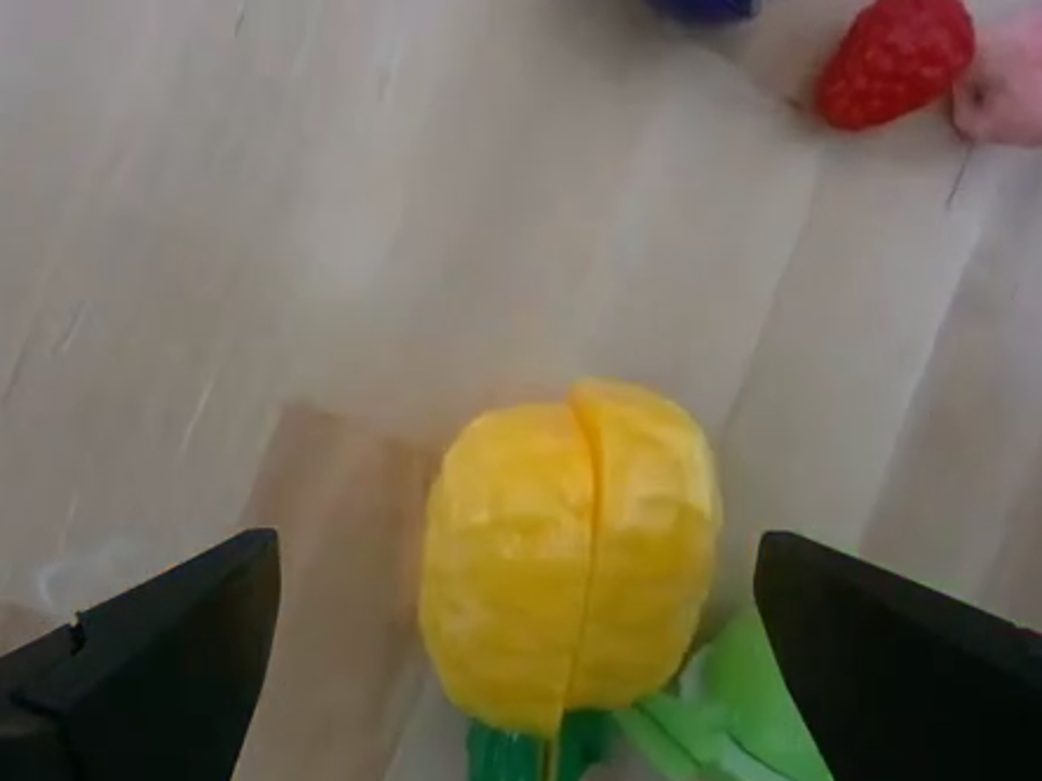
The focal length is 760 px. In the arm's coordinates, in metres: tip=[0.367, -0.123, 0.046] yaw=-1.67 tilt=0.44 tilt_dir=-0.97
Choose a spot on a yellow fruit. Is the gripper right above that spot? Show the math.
Yellow fruit: pixel (573, 517)
Spot straight below the gripper: (490, 543)
Gap right in the picture ≈ 0.012 m
Gap up in the picture ≈ 0.004 m
Picture right, in the arm's axes = (cos(yaw), sin(yaw)) = (cos(-1.67), sin(-1.67)) = (-0.099, -0.995)
Picture up, in the arm's axes = (-sin(yaw), cos(yaw)) = (0.995, -0.099)
Move = gap right * picture right + gap up * picture up = 0.012 * (-0.099, -0.995) + 0.004 * (0.995, -0.099) = (0.003, -0.012) m
Target = tip + move = (0.367, -0.123) + (0.003, -0.012) = (0.370, -0.135) m
Length of the move = sqrt(0.003^2 + (-0.012)^2) = 0.012 m
Lined up (within 0.02 m)? 0.012 < 0.02, so yes
